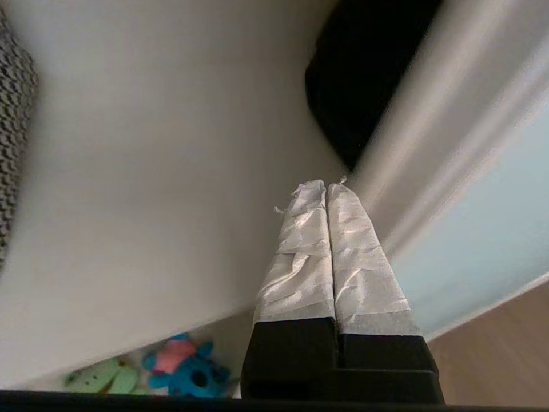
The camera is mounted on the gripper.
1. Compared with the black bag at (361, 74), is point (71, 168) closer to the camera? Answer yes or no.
yes
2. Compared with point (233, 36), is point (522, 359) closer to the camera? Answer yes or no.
no
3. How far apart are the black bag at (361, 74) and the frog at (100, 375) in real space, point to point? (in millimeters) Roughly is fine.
It's about 775 mm.
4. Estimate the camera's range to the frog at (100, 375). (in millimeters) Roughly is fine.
It's roughly 748 mm from the lens.
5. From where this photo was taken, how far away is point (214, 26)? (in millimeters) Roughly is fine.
I'd say 676 mm.
